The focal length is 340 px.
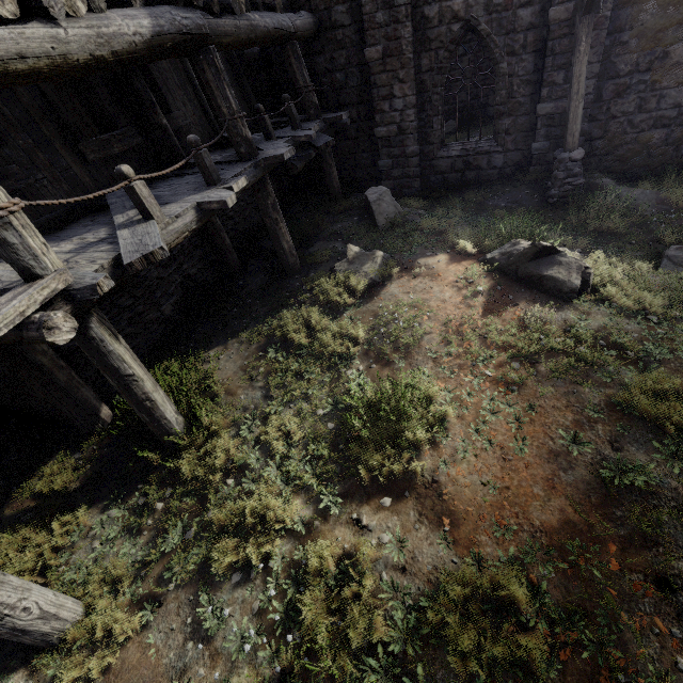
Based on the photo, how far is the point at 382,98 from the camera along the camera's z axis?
10.5 meters

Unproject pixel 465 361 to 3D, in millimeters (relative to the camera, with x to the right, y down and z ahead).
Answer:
(1899, 301, 5215)

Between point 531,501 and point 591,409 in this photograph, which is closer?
point 531,501

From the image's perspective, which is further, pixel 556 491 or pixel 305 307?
pixel 305 307

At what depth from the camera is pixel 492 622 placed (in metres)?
3.13

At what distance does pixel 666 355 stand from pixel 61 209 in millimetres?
9158

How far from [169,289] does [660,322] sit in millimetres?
8807

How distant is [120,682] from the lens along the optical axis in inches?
135

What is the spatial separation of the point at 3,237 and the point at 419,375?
5.11m

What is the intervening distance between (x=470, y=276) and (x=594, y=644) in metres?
5.30

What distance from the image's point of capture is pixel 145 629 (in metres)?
3.75

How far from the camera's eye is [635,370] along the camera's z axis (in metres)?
4.21

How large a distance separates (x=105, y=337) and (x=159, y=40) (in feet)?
14.3

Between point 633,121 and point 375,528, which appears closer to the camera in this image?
point 375,528

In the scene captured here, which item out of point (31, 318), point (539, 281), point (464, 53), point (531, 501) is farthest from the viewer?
point (464, 53)

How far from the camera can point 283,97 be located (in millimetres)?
8430

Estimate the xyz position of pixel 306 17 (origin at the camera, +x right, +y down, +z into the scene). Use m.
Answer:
(-0.94, -8.81, 9.29)

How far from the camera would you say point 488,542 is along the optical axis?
11.6 feet

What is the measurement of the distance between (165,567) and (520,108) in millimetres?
13447

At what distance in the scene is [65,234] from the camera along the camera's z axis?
17.3 ft

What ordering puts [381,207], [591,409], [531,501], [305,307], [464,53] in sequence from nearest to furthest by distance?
[531,501] < [591,409] < [305,307] < [381,207] < [464,53]

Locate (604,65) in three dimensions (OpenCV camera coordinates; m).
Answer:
(6.96, -7.30, 9.03)

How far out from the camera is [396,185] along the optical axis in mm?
12023
